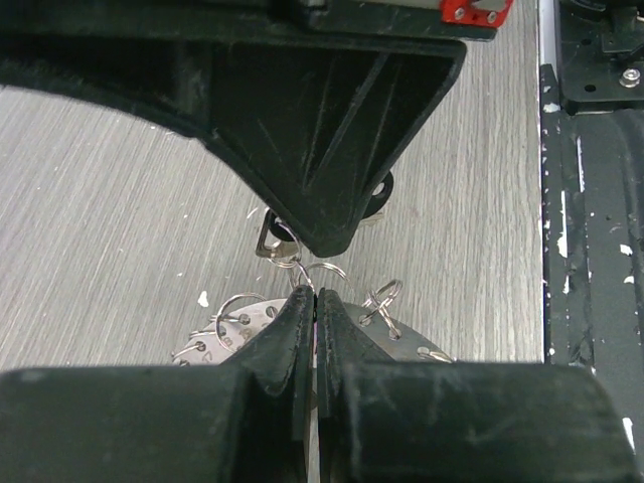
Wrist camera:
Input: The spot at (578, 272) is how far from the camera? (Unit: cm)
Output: 22.0
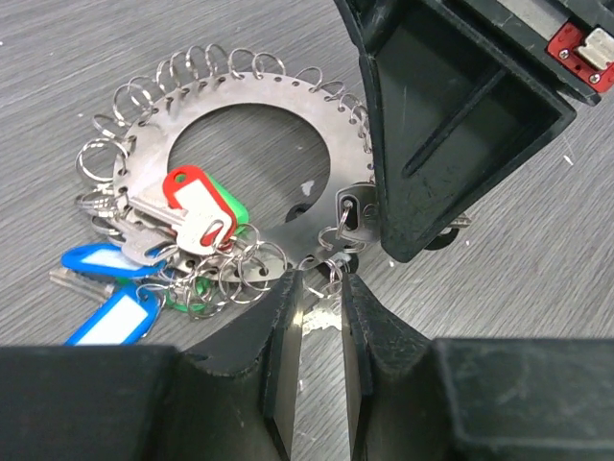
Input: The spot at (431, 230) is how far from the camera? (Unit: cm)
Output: 15.1
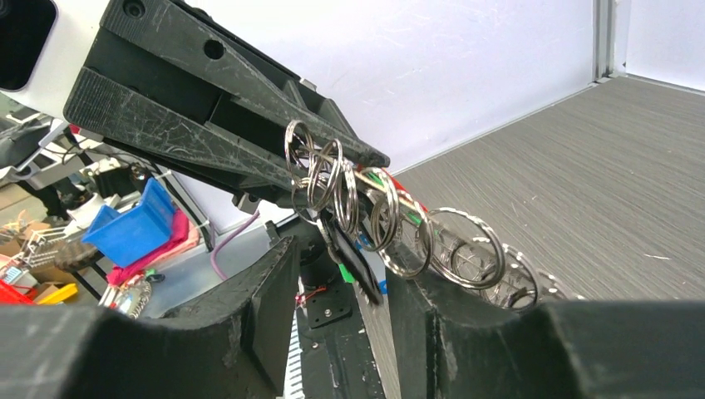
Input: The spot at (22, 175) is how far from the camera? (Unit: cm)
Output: 62.7
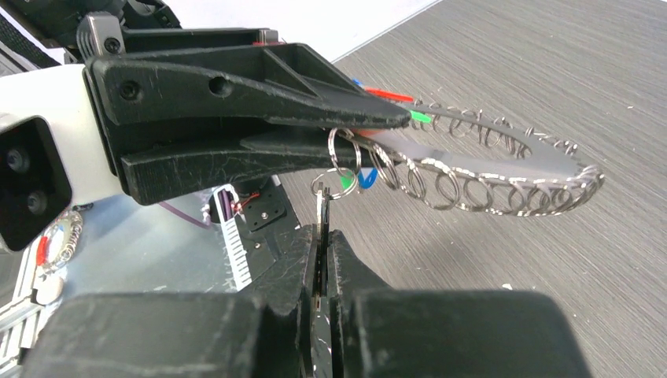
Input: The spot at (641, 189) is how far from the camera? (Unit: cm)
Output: 40.4
